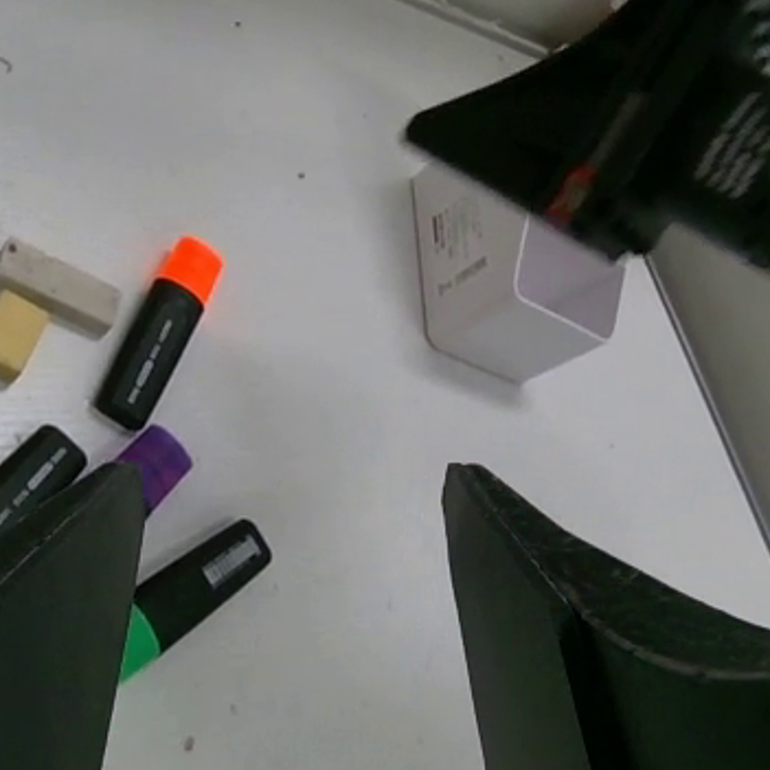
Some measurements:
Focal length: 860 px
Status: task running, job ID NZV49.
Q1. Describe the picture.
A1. Black highlighters with coloured caps, two small blocks and an open white container lie on a white surface, with dark gripper parts at the edges.

Q2. Tell me if the point at [34, 310] is further right than the fingers. Yes or no?
A2. No

Q3. What's the approach distance from the fingertips to the point at [34, 310]?
A3. Around 6.6 in to go.

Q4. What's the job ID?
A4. The job ID is NZV49.

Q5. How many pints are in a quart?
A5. There are two pints in a quart.

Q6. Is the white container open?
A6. Yes, the white container is open.

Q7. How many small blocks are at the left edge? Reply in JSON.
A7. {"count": 2}

